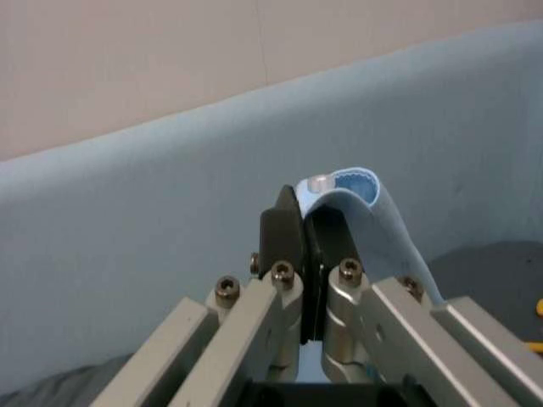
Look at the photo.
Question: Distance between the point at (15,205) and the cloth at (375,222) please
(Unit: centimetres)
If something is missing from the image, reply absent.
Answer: approx. 66.2 cm

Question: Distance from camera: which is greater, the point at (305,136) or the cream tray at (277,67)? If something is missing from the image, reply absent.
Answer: absent

